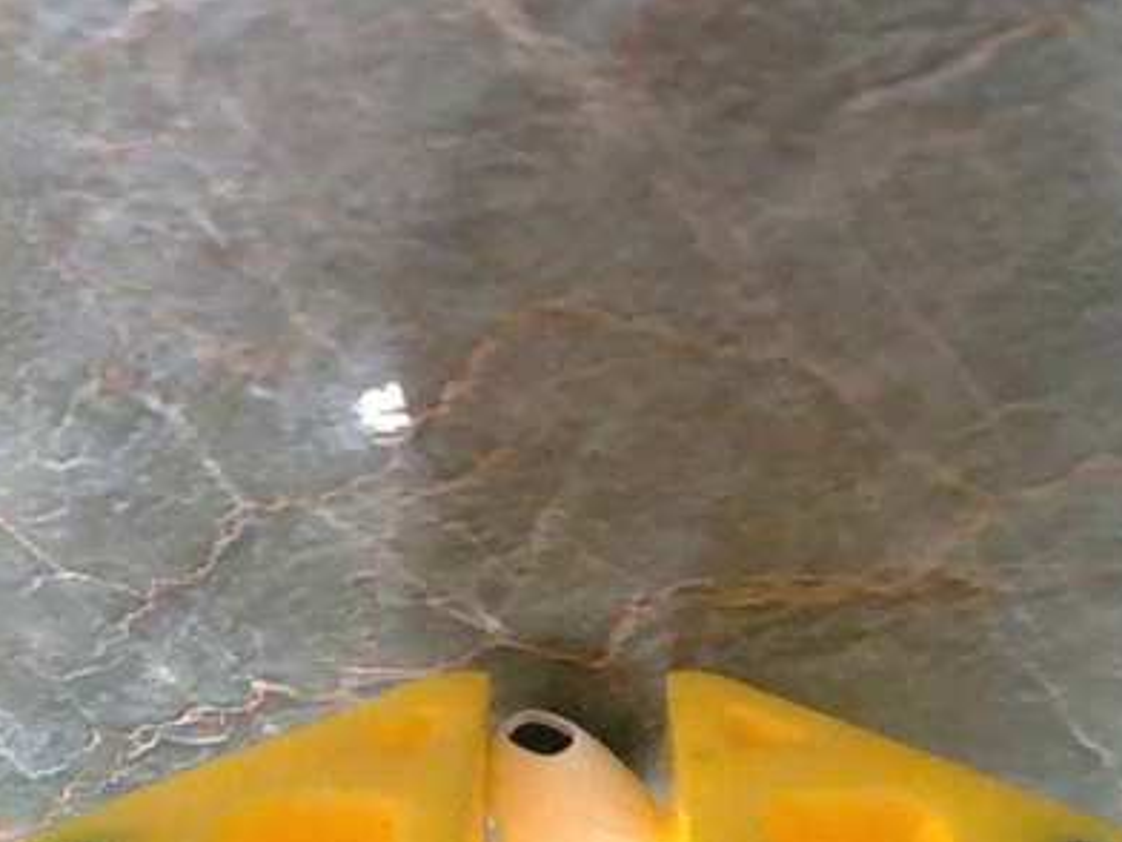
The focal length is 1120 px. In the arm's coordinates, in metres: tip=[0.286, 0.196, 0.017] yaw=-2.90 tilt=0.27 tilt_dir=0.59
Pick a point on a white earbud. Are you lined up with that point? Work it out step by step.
White earbud: pixel (579, 820)
Going straight down, the gripper lands at: (579, 724)
Gap right in the image ≈ 0.002 m
Gap up in the image ≈ 0.000 m
Image right, in the arm's axes = (cos(yaw), sin(yaw)) = (cos(-2.90), sin(-2.90)) = (-0.971, -0.239)
Image up, in the arm's axes = (-sin(yaw), cos(yaw)) = (0.239, -0.971)
Move = gap right × image right + gap up × image up = 0.002 × (-0.971, -0.239) + 0.000 × (0.239, -0.971) = (-0.002, 0.000) m
Goal = tip + move = (0.286, 0.196) + (-0.002, 0.000) = (0.284, 0.196) m
Distance to move = √((-0.002)² + 0.000²) = 0.002 m
Lined up (within 0.02 m)? 0.002 < 0.02, so yes
